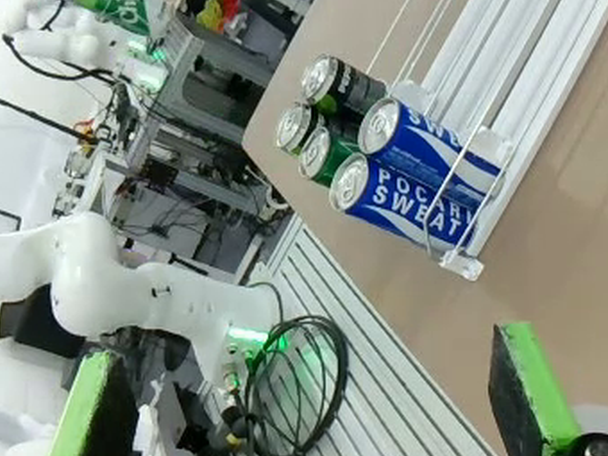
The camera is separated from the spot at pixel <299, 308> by 1099 mm.
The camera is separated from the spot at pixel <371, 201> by 545 mm.
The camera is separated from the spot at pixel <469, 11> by 702 mm.
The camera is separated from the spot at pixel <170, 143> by 3046 mm.
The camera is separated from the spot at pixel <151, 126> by 2696 mm.
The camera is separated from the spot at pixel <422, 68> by 763 mm.
